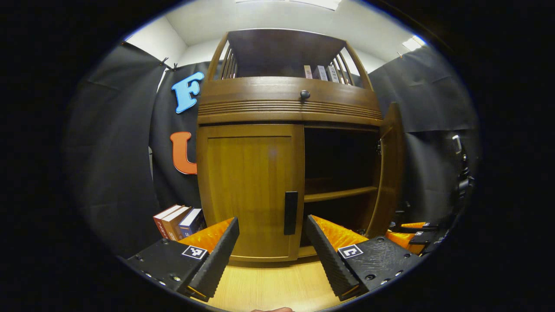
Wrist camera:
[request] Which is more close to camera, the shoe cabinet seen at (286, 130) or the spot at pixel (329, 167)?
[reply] the shoe cabinet seen at (286, 130)
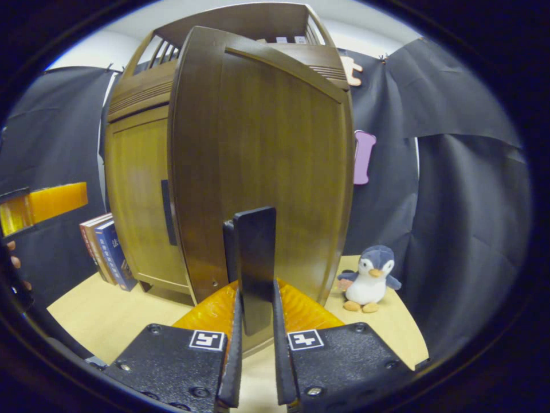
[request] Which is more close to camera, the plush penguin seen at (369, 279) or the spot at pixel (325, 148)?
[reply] the spot at pixel (325, 148)
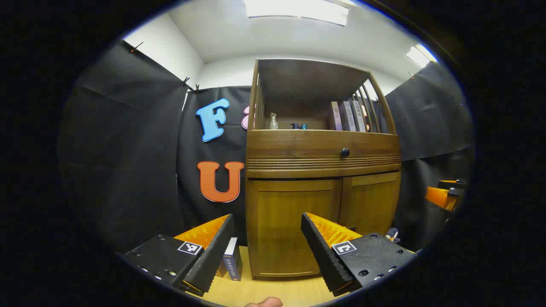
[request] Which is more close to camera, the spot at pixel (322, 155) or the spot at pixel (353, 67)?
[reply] the spot at pixel (322, 155)
